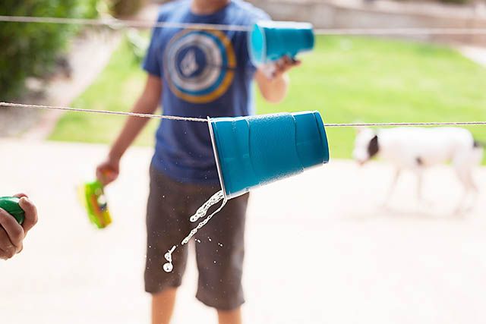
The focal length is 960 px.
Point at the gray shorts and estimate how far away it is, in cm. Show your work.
Pixel: (207, 242)
Edges: (153, 166), (235, 307)
Size in the image = √((235 - 153)² + (307 - 166)²) = 163 px
Actual size ≈ 40.8 cm
Distance = focal length · actual size / size in the image = 960 · 40.8 / 163 = 240.3 cm
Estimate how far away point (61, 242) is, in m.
3.259
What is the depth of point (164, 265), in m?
2.422
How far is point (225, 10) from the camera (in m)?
2.919
